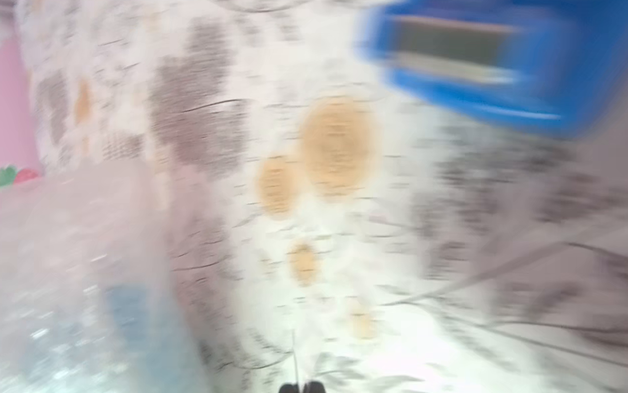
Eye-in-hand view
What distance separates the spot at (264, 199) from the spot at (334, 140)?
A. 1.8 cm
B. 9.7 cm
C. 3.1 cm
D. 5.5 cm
D
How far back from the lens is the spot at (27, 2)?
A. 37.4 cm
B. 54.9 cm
B
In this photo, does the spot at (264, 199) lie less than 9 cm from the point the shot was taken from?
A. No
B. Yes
A
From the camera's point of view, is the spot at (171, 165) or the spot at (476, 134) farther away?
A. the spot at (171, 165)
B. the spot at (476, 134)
A
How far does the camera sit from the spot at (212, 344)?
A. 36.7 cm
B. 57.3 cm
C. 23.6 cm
C
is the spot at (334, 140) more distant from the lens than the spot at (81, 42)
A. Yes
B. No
B
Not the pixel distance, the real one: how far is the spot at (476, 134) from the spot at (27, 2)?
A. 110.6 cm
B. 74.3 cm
B
